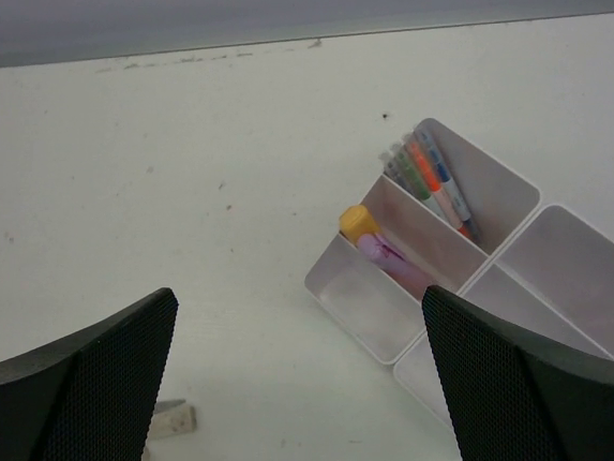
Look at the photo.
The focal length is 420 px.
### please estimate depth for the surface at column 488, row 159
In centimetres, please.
27.7 centimetres

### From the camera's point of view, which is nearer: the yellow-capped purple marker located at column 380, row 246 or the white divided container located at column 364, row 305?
the yellow-capped purple marker

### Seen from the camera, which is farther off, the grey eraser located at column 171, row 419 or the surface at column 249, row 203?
the surface at column 249, row 203

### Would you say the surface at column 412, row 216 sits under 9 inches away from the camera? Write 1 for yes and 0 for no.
0

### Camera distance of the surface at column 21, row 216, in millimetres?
482 millimetres

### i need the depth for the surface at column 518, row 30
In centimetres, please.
45.0 centimetres

